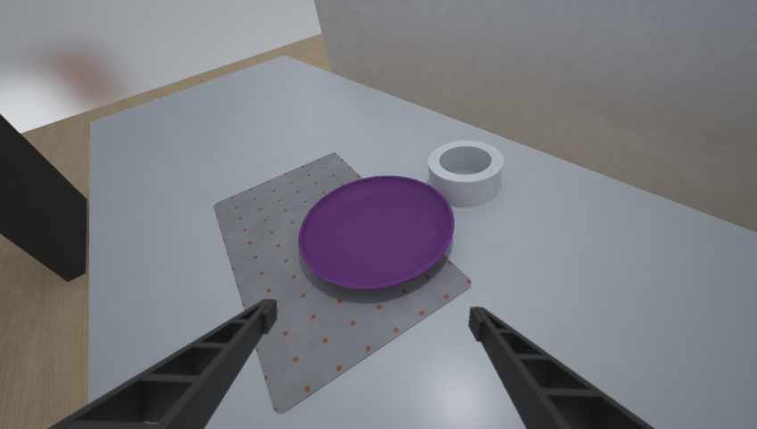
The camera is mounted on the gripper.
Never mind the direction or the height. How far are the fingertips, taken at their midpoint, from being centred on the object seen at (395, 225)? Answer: 22.2 cm.
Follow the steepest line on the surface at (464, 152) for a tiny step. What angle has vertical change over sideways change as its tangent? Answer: 90°.
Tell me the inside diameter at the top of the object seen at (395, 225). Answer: 20.6 cm.
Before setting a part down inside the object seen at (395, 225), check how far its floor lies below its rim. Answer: 1.9 cm.
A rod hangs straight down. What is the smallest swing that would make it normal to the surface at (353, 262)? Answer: 0°.
